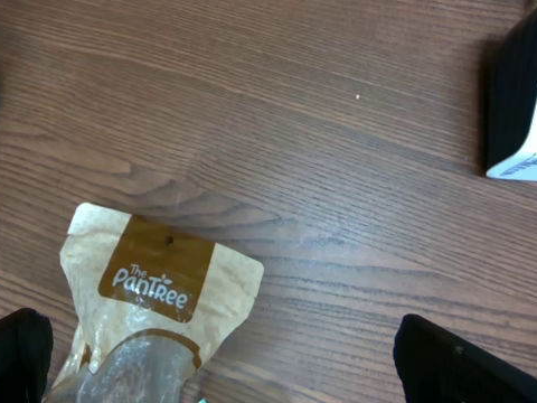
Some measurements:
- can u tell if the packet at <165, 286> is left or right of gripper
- Left for the packet at <165, 286>.
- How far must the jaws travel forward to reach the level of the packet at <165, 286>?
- Around 13.0 centimetres forward.
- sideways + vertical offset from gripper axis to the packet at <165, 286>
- You'd move 3.7 centimetres left and 9.1 centimetres down.
